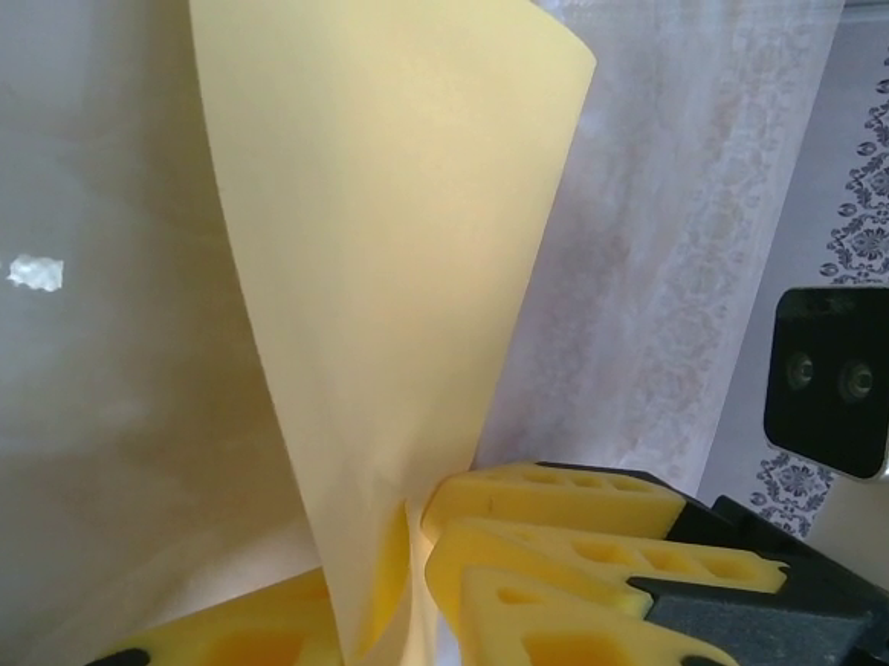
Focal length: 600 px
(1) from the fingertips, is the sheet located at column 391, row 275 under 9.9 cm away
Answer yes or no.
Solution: yes
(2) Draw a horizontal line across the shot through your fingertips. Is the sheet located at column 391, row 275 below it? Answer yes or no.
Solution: no
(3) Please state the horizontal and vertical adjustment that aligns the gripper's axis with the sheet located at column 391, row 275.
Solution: left 0.4 cm, then up 4.1 cm
